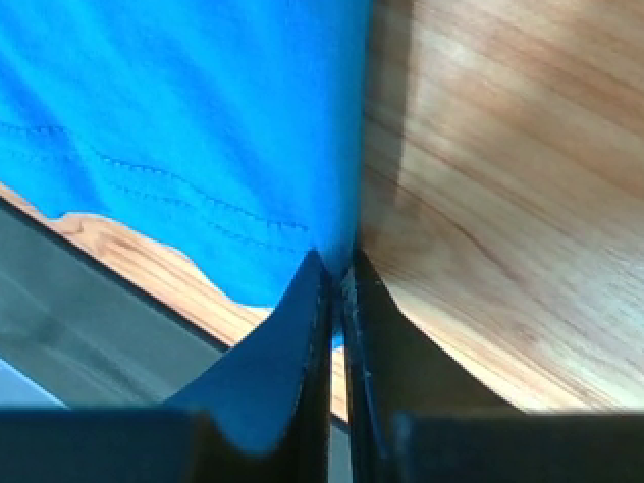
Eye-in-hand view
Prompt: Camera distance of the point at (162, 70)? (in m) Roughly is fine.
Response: I'd estimate 0.13 m.

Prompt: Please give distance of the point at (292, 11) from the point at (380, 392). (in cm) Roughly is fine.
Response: Roughly 5 cm in a straight line.

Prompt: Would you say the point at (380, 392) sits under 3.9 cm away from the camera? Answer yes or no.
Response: No

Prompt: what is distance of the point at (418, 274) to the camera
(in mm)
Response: It's 141 mm away.

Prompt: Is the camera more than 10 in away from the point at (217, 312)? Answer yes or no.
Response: No

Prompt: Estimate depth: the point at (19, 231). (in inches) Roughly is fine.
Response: The depth is 9 in.

